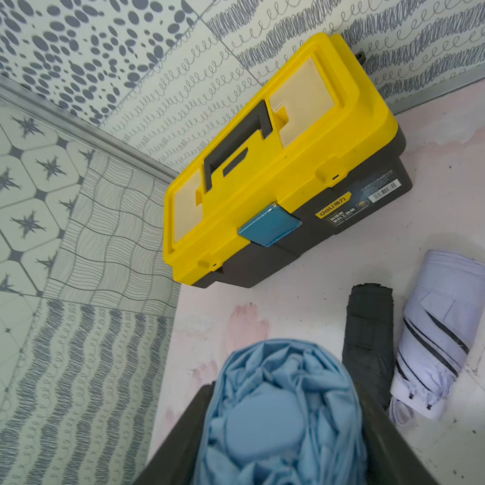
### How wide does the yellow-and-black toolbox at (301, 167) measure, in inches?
The physical width of the yellow-and-black toolbox at (301, 167) comes out to 8.3 inches.

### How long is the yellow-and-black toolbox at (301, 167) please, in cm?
The length of the yellow-and-black toolbox at (301, 167) is about 33.9 centimetres.

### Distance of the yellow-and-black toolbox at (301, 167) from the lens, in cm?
The range from the camera to the yellow-and-black toolbox at (301, 167) is 30.0 centimetres.

